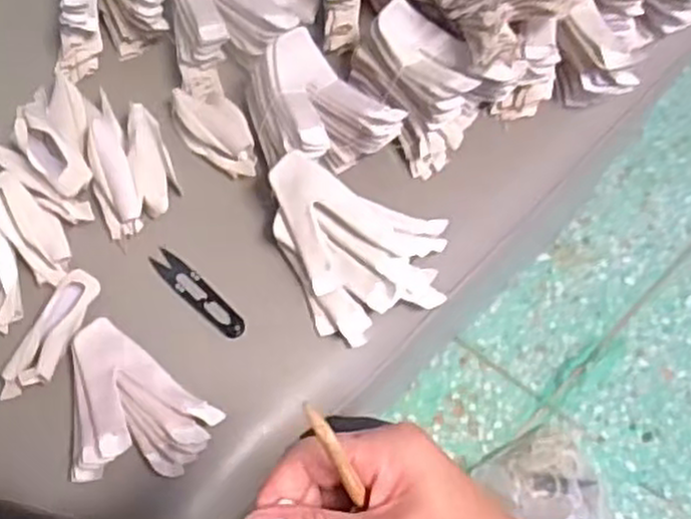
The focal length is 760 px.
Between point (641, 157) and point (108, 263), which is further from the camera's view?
point (641, 157)

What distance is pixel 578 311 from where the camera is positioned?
3.549ft

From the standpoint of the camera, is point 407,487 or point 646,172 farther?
point 646,172

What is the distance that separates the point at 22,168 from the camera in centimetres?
60.2

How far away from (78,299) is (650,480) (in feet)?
2.40

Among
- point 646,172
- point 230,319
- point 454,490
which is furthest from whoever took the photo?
point 646,172

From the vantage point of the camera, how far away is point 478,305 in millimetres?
1067

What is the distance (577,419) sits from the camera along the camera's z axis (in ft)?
3.31

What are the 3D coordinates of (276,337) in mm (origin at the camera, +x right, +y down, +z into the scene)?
(-56, 61, 599)

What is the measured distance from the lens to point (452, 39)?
0.69m

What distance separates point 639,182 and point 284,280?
29.28 inches

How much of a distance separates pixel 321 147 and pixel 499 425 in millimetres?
513

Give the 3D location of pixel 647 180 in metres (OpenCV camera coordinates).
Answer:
(0.400, -0.105, 1.216)

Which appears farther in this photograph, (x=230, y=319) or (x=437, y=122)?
(x=437, y=122)

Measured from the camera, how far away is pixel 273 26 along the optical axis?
68.3 cm

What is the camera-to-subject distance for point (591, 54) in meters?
0.71

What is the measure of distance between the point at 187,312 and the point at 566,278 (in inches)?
25.61

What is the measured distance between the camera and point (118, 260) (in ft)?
1.99

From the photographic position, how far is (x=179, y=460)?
0.53 meters

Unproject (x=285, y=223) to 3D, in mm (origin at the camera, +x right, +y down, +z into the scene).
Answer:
(-51, -28, 610)

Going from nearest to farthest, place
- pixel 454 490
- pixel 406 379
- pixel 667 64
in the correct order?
pixel 454 490 → pixel 667 64 → pixel 406 379

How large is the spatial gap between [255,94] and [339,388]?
26.3cm

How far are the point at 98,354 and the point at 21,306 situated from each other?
87 millimetres
